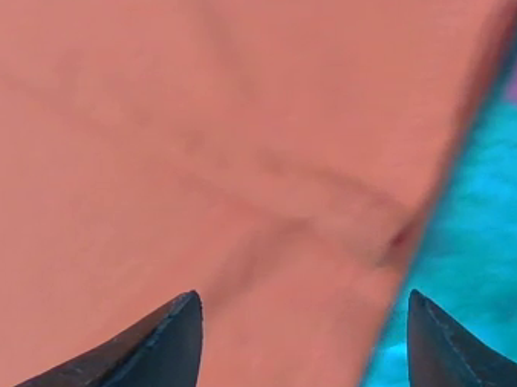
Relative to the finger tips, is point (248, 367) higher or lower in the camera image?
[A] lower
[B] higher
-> A
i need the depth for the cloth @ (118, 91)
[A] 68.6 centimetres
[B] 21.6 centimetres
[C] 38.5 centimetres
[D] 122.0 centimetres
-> B
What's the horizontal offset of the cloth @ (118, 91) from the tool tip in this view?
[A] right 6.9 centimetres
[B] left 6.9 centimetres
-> B
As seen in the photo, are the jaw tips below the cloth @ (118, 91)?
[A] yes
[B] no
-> A
